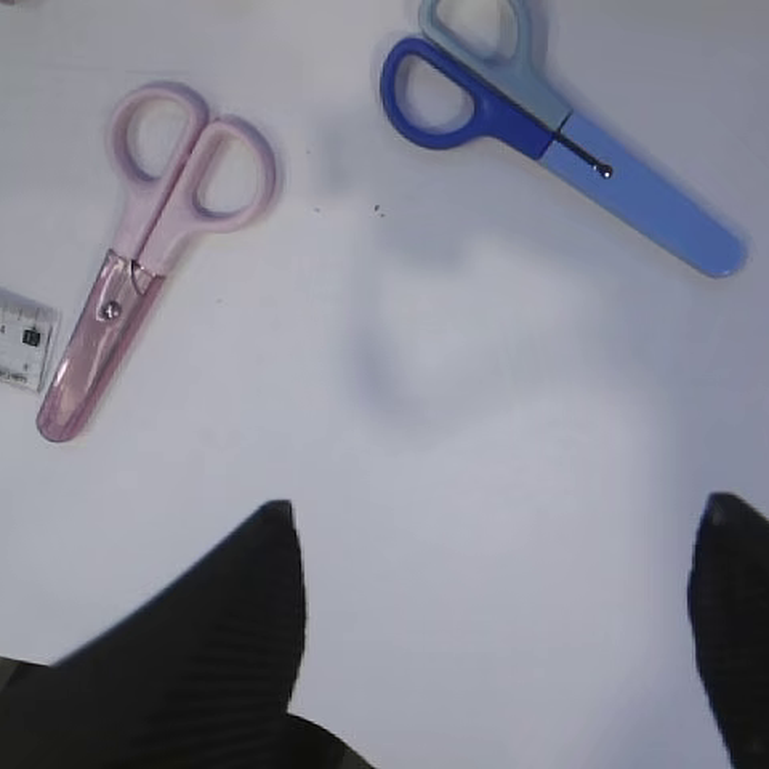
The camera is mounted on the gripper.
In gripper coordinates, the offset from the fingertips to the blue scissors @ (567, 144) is 25 mm to the right, 33 mm up and 139 mm forward.
